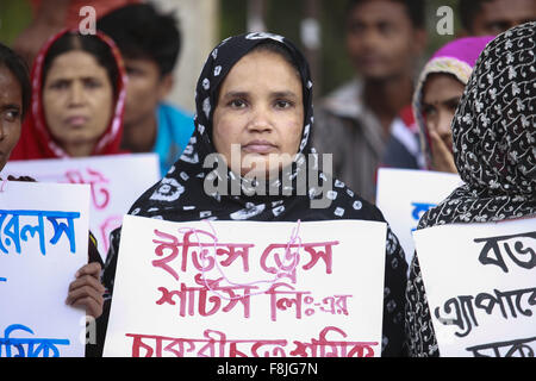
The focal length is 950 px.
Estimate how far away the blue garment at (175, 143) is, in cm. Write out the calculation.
Endpoints: (169, 103), (162, 176)
Actual size ≈ 39.0 cm
Size in the image = √((169 - 162)² + (176 - 103)²) = 73 px
Depth = focal length × actual size / size in the image = 950 × 39.0 / 73 = 507.5 cm
